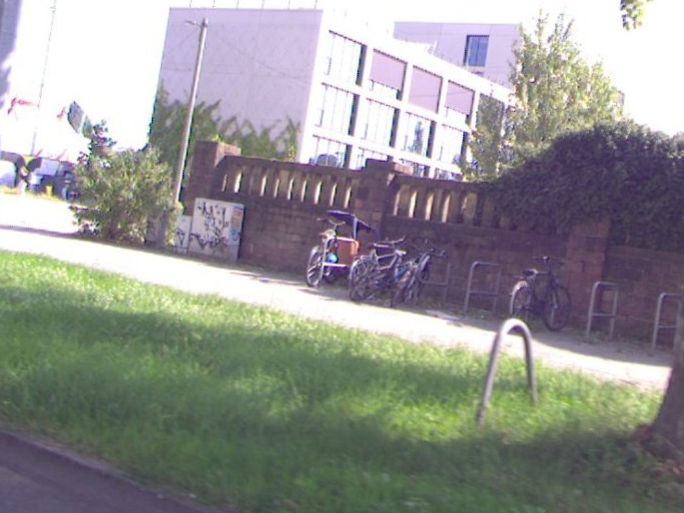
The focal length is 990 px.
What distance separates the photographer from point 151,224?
2259cm

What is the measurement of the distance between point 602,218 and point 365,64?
52.4 m

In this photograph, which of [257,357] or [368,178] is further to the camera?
[368,178]

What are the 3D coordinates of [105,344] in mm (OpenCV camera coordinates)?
(-1663, 602, 7455)

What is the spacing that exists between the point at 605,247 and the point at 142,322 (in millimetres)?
9271

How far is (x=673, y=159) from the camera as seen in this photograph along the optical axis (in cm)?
1514

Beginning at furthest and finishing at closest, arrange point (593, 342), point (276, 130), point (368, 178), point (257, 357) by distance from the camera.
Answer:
1. point (276, 130)
2. point (368, 178)
3. point (593, 342)
4. point (257, 357)

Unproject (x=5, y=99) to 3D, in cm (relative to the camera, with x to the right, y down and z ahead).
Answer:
(-363, -168, 1142)

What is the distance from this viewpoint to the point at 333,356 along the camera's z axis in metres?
7.93

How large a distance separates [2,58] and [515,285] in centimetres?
709

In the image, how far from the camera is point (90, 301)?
33.6 feet

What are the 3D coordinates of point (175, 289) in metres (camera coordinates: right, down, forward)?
(-1.98, 0.39, 12.50)

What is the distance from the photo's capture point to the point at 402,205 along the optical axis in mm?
18925

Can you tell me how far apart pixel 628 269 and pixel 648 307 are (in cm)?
70

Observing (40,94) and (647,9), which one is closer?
(647,9)

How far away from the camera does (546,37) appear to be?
3061 centimetres

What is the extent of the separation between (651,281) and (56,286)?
29.9 ft

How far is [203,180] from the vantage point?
72.2 ft

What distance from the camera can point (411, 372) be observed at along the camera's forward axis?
7862 millimetres

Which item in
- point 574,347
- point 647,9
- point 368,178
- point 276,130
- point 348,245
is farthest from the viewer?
point 276,130

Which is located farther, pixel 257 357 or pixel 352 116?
pixel 352 116

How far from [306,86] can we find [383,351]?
55426 millimetres

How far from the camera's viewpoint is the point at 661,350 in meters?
14.2
